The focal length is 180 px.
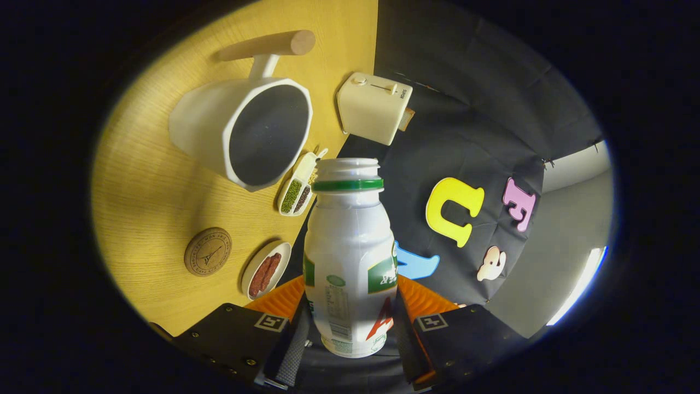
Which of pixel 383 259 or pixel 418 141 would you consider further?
pixel 418 141

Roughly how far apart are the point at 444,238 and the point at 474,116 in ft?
2.823

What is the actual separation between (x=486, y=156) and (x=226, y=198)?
114.3 cm

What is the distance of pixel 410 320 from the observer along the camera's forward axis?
0.073 m

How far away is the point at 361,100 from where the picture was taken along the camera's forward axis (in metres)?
0.340

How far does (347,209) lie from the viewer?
8.7cm

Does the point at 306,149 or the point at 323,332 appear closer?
the point at 323,332

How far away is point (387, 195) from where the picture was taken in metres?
0.760

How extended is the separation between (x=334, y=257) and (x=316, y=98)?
35.2cm

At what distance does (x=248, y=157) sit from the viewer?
0.108 m

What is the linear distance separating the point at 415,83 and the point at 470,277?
1.324 meters

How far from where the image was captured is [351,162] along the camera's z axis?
8.7 cm

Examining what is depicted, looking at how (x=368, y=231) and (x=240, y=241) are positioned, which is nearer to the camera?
(x=368, y=231)

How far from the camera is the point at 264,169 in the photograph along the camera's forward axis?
4.39 inches

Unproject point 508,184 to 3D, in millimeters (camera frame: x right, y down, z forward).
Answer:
(939, -140, 791)

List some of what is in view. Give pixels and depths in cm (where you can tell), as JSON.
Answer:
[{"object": "bottle", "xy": [350, 257], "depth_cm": 8.3}, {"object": "cup", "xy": [246, 131]}, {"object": "wooden table", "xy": [147, 186]}]

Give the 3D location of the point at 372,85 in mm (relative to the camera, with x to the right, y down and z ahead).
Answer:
(41, -316, 328)

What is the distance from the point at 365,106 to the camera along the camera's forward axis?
0.350 m
